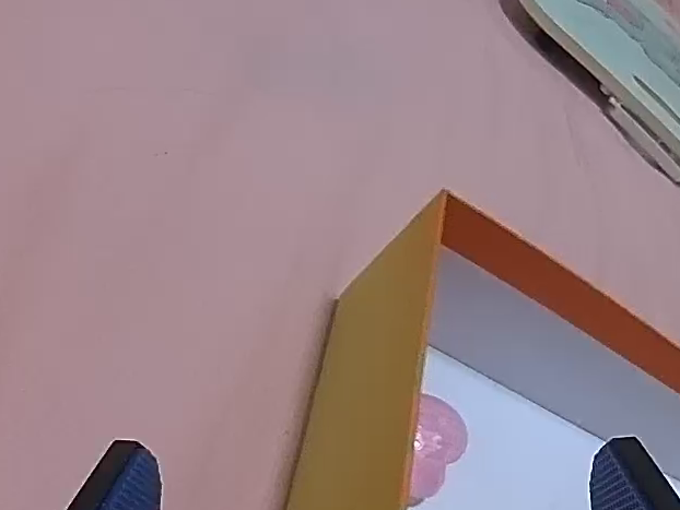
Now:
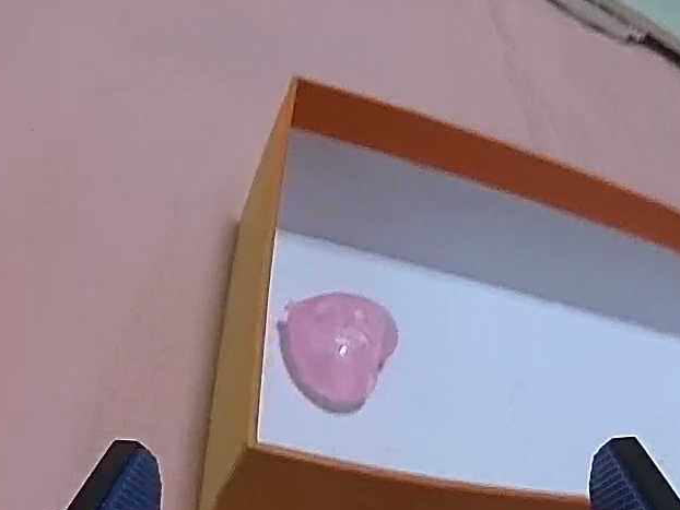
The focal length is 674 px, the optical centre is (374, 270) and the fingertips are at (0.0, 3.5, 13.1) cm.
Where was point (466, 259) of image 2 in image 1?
[529, 381]
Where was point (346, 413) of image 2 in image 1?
[412, 505]
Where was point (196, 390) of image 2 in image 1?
[284, 459]
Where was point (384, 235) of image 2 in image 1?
[471, 346]
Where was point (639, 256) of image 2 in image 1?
out of view
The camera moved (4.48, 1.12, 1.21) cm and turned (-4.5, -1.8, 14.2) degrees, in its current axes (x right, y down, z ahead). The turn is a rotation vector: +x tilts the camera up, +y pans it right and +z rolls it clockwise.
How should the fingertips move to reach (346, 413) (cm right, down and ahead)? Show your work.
Match in image 1: (412, 505)
Lens distortion: small
With the camera's turn undone = (412, 505) rotated by (4.5, 1.8, -14.2) degrees = (481, 430)
Shift in x = 481 - 346 = 135 px
Pixels from centre = 481 - 374 = 107 px
Depth = (focal length * move right - pixels from centre * move ahead) / shift = (674 * 4.48 - 107 * 1.21) / 135 = (3019.52 - 129.47) / 135 = 2890.05 / 135 = 21.4 cm
Right of the camera = (x - centre x) * depth / focal length = (346 - 374) * 21.4 / 674 = -0.9 cm
Down from the camera = (y - centre y) * depth / focal length = (413 - 270) * 21.4 / 674 = 4.5 cm
Offset = (right, down, depth) - fingertips = (-0.9, 4.5, 21.4) - (0.0, 3.5, 13.1) = (-0.9, 1.0, 8.3) cm
Would closing now pinch that exact spot? no
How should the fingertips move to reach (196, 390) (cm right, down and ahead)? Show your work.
Match in image 1: (284, 459)
Lens distortion: small
With the camera's turn undone = (284, 459) rotated by (4.5, 1.8, -14.2) degrees = (348, 416)
Shift in x = 348 - 196 = 152 px
Pixels from centre = 348 - 374 = -26 px
Depth = (focal length * move right - pixels from centre * move ahead) / shift = (674 * 4.48 - (-26) * 1.21) / 152 = (3019.52 - (-31.46)) / 152 = 3050.98 / 152 = 20.1 cm
Right of the camera ~ -5.5 cm
Down from the camera ~ 3.7 cm
Offset = (right, down, depth) - fingertips = (-5.5, 3.7, 20.1) - (0.0, 3.5, 13.1) = (-5.5, 0.2, 7.0) cm
Would closing now pinch that exact spot? no
